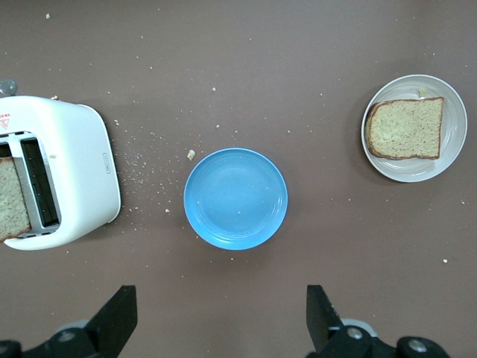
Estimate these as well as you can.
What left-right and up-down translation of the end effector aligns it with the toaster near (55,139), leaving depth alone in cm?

Adjust 24.9 centimetres left and 10.0 centimetres up.

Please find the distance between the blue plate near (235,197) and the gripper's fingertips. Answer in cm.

It measures 40.3 centimetres.

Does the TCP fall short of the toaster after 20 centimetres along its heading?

Yes

